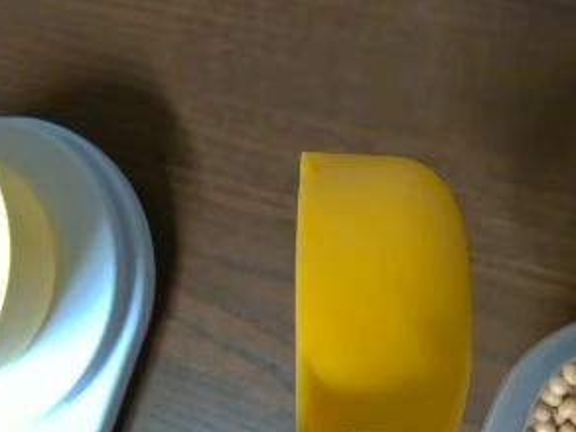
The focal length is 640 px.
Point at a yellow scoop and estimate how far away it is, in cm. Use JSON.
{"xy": [381, 243], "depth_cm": 11.0}
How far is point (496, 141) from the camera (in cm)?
26.8
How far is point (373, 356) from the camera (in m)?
0.106
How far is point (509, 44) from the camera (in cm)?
27.0
